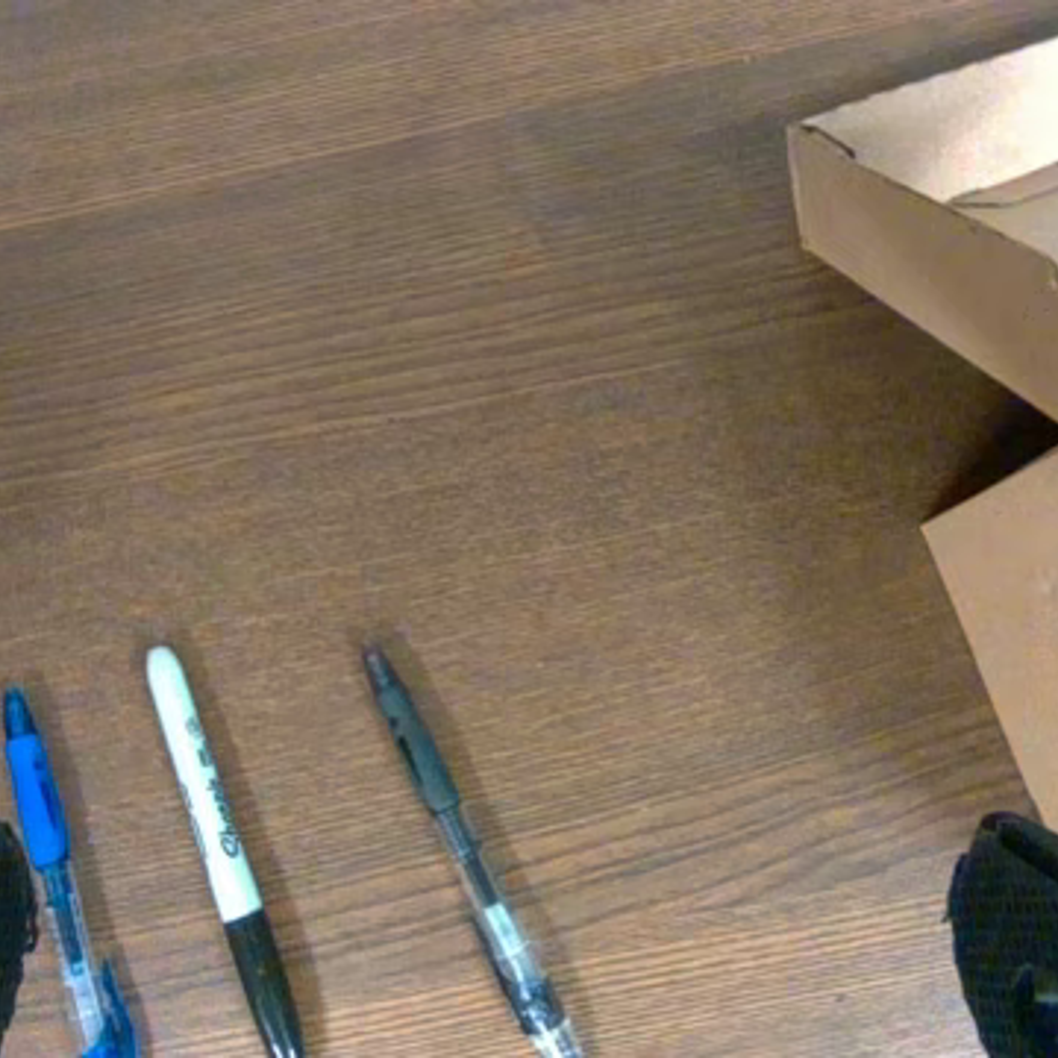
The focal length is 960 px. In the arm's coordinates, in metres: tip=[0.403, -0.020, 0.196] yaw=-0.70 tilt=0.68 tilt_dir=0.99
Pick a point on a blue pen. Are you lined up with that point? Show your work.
Blue pen: pixel (89, 1012)
Spot straight below the gripper: (563, 782)
Error right in the picture ≈ -0.142 m
Error up in the picture ≈ -0.070 m
Picture right, in the arm's axes = (cos(yaw), sin(yaw)) = (cos(-0.70), sin(-0.70)) = (0.765, -0.644)
Picture up, in the arm's axes = (-sin(yaw), cos(yaw)) = (0.644, 0.765)
Move = error right × picture right + error up × picture up = -0.142 × (0.765, -0.644) + (-0.070) × (0.644, 0.765) = (-0.154, 0.038) m
Target = tip + move = (0.403, -0.020) + (-0.154, 0.038) = (0.249, 0.018) m
Distance to move = √((-0.154)² + 0.038²) = 0.159 m
Lined up (within 0.02 m)? 0.159 ≥ 0.02, so no
